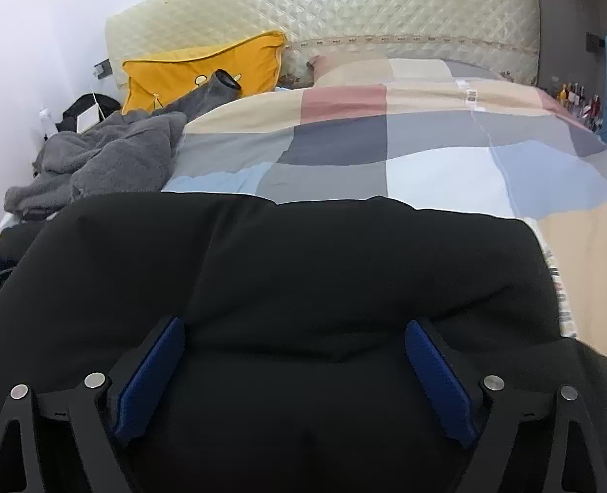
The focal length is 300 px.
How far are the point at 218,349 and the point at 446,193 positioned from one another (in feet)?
1.17

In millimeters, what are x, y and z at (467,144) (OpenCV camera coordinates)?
(274, -165, 425)

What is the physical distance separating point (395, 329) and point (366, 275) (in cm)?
2.7

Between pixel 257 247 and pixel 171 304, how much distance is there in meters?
0.05

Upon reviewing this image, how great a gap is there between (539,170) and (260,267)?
47.8cm

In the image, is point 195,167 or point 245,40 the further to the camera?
point 245,40

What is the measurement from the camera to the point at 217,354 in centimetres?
11.5

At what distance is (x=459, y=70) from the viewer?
0.64 meters

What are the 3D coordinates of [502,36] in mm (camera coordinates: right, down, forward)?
(702, -713, 673)

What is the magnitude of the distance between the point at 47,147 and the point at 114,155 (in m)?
0.44

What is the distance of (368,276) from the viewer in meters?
0.12

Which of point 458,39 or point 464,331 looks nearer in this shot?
point 464,331

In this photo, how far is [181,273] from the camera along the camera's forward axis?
129mm

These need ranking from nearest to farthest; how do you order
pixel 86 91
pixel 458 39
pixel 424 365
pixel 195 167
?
pixel 424 365, pixel 195 167, pixel 458 39, pixel 86 91

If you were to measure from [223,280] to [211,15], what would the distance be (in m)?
1.11

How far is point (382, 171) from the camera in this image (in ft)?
1.40

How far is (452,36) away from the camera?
2.392 feet

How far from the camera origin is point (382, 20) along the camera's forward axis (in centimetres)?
74.9

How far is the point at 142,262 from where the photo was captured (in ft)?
0.42

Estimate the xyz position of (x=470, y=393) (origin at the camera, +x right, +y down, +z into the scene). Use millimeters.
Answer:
(47, 42, 68)

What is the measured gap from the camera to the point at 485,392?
0.214 feet

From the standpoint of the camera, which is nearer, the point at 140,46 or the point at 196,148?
the point at 196,148

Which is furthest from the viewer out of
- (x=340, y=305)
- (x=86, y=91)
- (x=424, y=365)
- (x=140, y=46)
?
(x=86, y=91)
